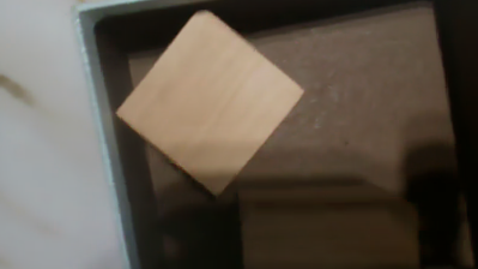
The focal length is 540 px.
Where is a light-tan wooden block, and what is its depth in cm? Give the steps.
Location: (207, 106)
Edge pixels: (167, 155), (253, 48)
Size in the image = sqrt((253 - 167)^2 + (155 - 48)^2) = 137 px
Actual size: about 4.9 cm
Distance = focal length * actual size / size in the image = 540 * 4.9 / 137 = 19.3 cm
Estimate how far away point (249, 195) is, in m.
0.246
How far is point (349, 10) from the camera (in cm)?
23.7
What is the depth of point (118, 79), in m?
0.209
